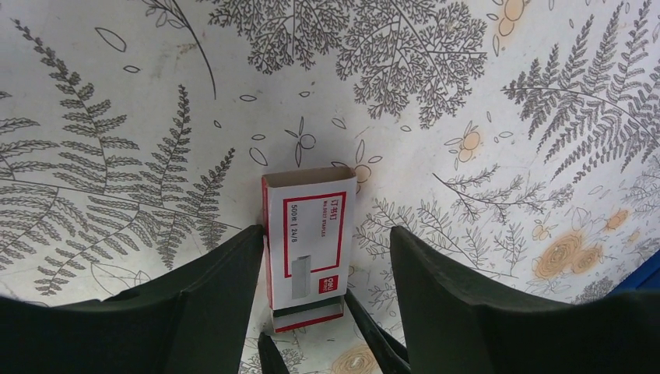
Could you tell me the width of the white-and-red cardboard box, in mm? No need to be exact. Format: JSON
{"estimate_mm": 39}
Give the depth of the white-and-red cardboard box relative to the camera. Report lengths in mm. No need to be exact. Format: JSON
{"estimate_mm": 137}
